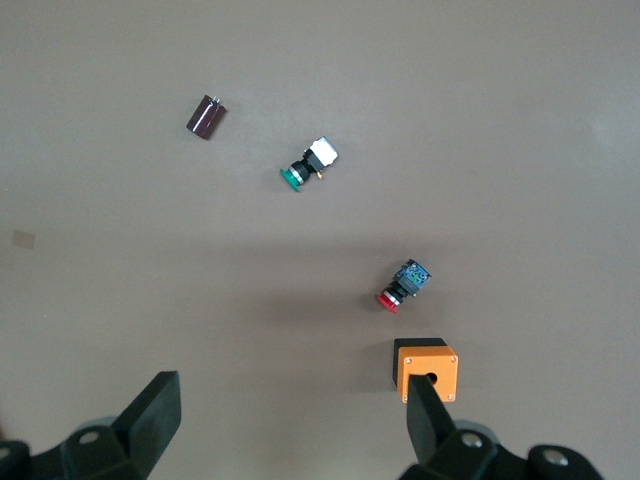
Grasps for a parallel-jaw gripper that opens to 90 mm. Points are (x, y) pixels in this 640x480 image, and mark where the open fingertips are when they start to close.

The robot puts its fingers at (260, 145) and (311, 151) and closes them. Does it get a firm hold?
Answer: No

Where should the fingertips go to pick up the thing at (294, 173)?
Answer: [[296, 149], [325, 183]]

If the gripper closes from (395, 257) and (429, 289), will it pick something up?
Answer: Yes

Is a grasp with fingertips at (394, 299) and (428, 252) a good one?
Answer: No

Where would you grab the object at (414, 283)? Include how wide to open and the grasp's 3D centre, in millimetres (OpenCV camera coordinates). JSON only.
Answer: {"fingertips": [[384, 279], [414, 299]], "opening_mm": 56, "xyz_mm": [115, 71, 575]}

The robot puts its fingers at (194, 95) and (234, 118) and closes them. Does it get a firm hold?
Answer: Yes

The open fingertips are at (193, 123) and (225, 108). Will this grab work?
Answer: No

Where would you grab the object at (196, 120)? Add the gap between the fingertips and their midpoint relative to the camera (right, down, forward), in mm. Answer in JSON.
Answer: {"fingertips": [[192, 107], [223, 129]], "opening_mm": 50, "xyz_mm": [-156, -168, 526]}

